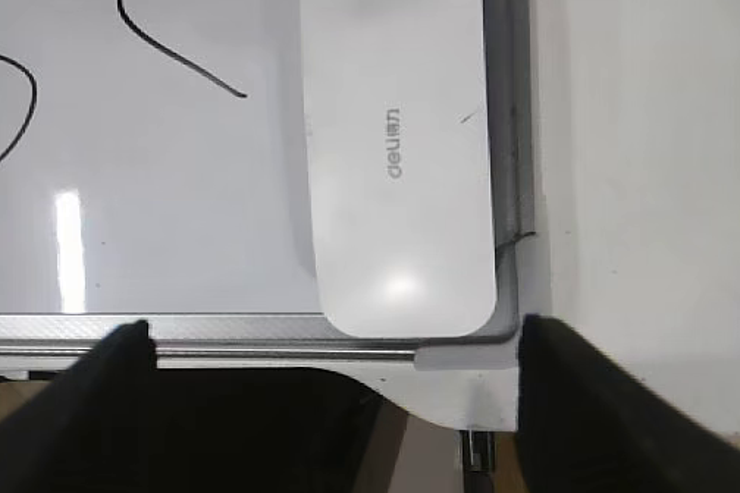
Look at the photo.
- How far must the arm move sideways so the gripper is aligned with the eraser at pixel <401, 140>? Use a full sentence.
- Lining my fingers up with the eraser at pixel <401, 140> takes a sideways move of 2.5 cm to the right.
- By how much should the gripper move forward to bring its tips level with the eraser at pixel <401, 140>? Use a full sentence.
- Measured along the approach axis, the fingertips are short of the eraser at pixel <401, 140> by 12.8 cm.
